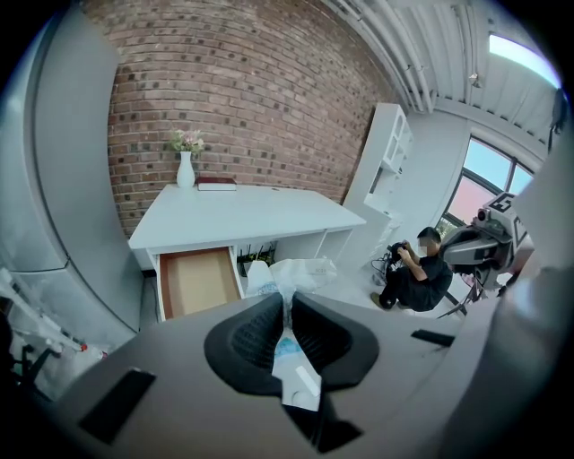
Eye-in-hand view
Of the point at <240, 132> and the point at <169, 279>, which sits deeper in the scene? The point at <240, 132>.
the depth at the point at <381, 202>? 193.4cm.
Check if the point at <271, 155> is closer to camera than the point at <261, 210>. No.
